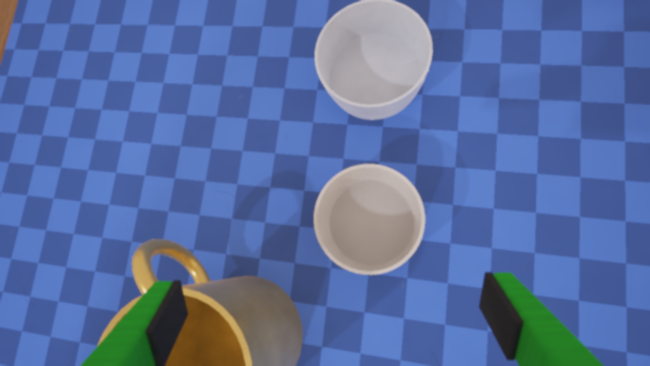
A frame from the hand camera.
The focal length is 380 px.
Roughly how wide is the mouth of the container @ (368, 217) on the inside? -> approx. 65 millimetres
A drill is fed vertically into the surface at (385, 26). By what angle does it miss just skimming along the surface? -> approx. 9 degrees
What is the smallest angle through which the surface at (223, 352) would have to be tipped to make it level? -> approx. 0 degrees
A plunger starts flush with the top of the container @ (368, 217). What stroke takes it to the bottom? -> approx. 34 millimetres
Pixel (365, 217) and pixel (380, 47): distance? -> approx. 131 millimetres
